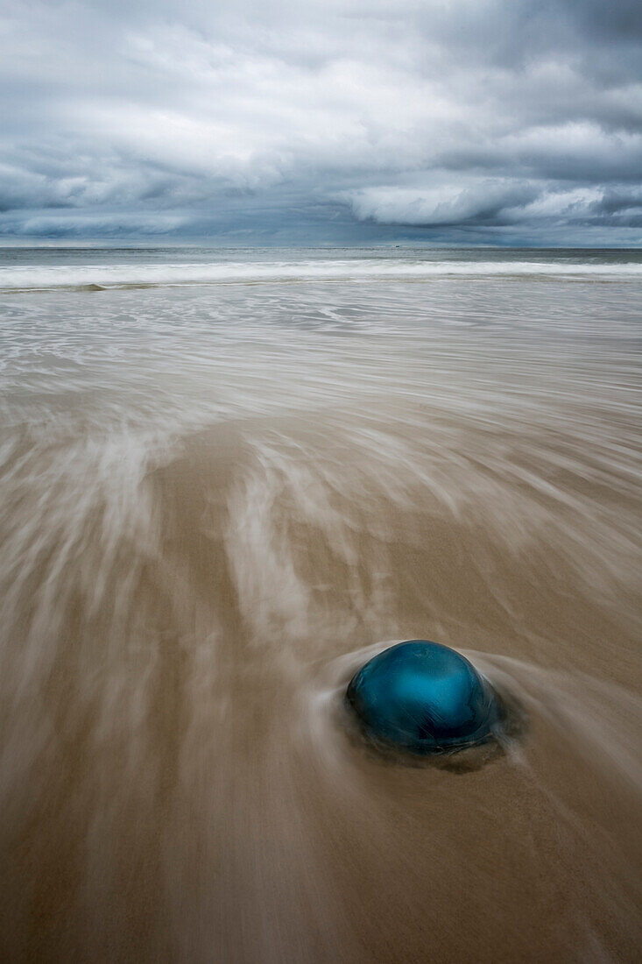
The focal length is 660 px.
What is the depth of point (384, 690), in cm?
112.6
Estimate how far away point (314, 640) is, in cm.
140.2
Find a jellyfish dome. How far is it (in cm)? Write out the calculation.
Location: (423, 699)
Opposite edges: (348, 685), (498, 714)
Span in pixels = sqrt((498 - 348)^2 + (714 - 685)^2) = 153 px
True span ≈ 26.0 cm
Depth = focal length * true span / span in pixels = 660 * 26.0 / 153 = 112.2 cm
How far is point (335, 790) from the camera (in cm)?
108.0
